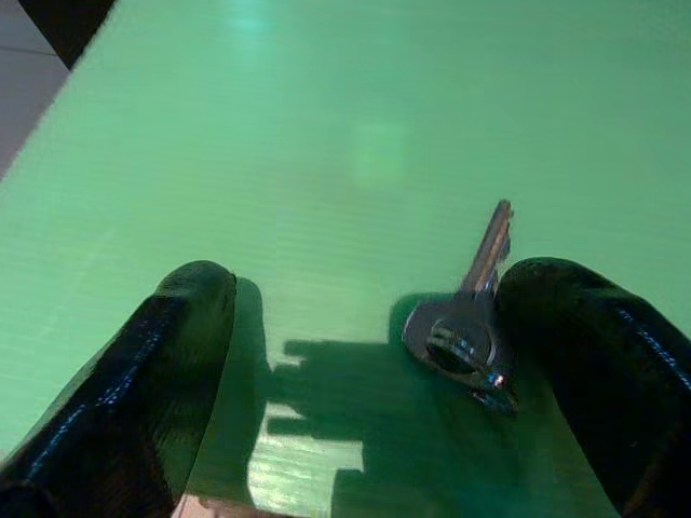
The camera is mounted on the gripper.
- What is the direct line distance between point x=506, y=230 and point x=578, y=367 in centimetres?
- Approx. 4.2 centimetres.
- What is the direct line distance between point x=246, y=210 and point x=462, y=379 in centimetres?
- Approx. 7.1 centimetres.
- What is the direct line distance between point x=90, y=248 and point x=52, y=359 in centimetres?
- Approx. 3.0 centimetres.
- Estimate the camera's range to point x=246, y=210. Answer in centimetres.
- Approx. 12.2 centimetres.
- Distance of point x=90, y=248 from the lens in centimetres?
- Approx. 11.7 centimetres.
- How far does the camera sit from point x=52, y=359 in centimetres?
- Approx. 10.3 centimetres.
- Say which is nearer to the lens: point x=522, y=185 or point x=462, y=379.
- Point x=462, y=379.
